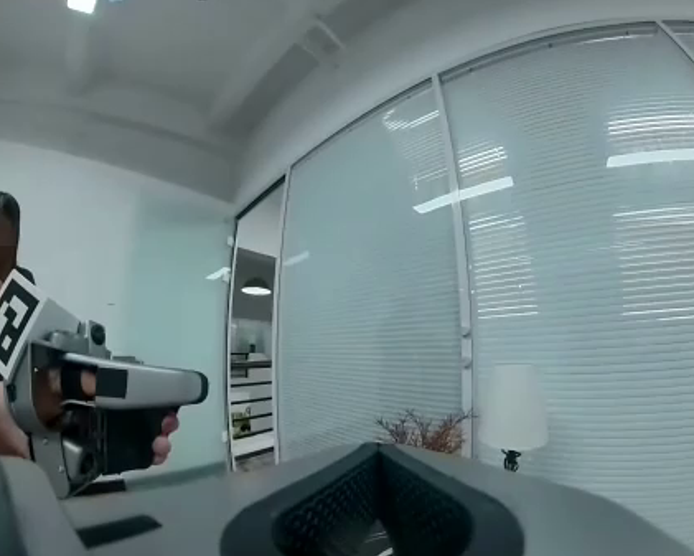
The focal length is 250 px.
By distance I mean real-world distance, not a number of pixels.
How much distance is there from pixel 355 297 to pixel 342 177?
25.84 inches

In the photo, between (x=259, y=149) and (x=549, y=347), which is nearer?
(x=549, y=347)

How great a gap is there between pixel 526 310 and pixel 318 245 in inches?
38.85

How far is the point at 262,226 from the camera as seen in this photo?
2356mm

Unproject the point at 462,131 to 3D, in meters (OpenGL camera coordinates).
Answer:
(0.427, 0.588, -0.869)

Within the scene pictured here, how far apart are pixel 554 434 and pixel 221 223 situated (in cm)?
260.2

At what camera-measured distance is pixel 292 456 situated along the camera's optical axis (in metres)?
1.132

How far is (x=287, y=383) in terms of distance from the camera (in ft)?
4.121

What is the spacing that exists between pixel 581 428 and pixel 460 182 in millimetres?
857

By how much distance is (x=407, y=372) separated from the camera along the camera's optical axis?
0.798 metres

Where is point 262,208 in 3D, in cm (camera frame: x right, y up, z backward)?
(-72.6, 60.7, -215.5)

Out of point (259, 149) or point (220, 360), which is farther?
point (259, 149)

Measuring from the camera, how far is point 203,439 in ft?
5.398

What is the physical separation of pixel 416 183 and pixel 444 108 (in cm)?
37.7

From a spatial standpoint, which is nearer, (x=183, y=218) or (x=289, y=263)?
(x=289, y=263)

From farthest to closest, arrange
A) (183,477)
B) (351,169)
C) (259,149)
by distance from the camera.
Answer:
(259,149)
(183,477)
(351,169)

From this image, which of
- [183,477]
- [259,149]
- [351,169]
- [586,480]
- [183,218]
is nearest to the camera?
[586,480]

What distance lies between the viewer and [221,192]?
2.367 meters

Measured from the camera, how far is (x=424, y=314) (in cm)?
81.2

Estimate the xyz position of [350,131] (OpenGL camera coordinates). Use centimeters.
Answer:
(0.4, 82.9, -135.3)

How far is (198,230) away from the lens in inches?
80.90

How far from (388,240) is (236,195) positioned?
1.943 metres

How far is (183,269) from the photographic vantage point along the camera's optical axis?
1.909 meters
